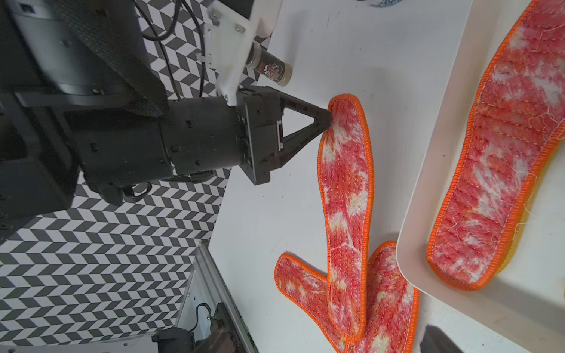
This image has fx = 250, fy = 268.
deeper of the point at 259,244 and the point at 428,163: The point at 259,244.
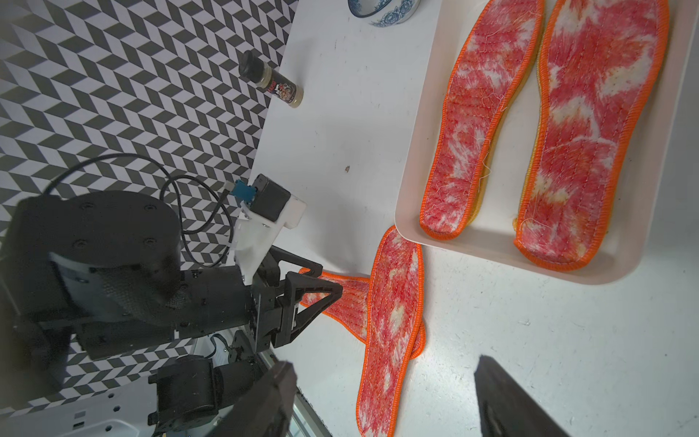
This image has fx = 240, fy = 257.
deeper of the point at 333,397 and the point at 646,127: The point at 333,397.
